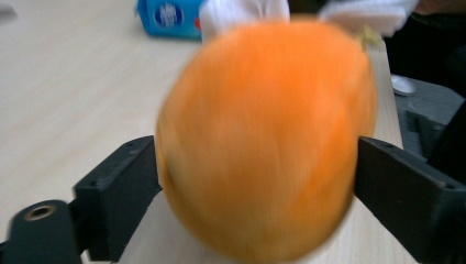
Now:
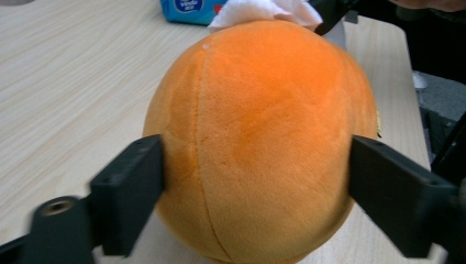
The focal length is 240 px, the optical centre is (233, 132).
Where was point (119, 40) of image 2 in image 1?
[98, 57]
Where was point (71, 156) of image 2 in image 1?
[41, 181]
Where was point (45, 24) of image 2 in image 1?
[23, 43]
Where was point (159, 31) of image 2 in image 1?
[140, 47]
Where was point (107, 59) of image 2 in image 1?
[84, 78]
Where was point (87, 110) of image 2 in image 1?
[61, 131]
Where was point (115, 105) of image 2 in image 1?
[91, 125]
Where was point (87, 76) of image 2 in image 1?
[63, 95]
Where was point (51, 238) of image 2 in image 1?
on the gripper
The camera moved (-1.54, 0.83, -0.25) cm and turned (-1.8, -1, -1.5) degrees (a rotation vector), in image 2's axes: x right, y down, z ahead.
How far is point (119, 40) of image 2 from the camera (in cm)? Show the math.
Same point in image 1: (98, 57)
Lens distortion: small
Corrected for the turn = (98, 57) rotated by (1.8, 1, 1.5) degrees = (104, 46)
Shift in x = 104 - 119 = -15 px
Pixels from centre = 104 - 233 = -129 px
Depth = (focal length * move right - pixels from centre * move ahead) / shift = (240 * (-1.54) - (-129) * (-0.25)) / (-15) = (-369.6 - 32.25) / (-15) = -401.85 / (-15) = 26.8 cm
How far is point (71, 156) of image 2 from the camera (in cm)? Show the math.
Same point in image 1: (41, 181)
Lens distortion: small
Corrected for the turn = (41, 181) rotated by (1.8, 1, 1.5) degrees = (48, 168)
Shift in x = 48 - 71 = -23 px
Pixels from centre = 48 - 233 = -185 px
Depth = (focal length * move right - pixels from centre * move ahead) / shift = (240 * (-1.54) - (-185) * (-0.25)) / (-23) = (-369.6 - 46.25) / (-23) = -415.85 / (-23) = 18.1 cm
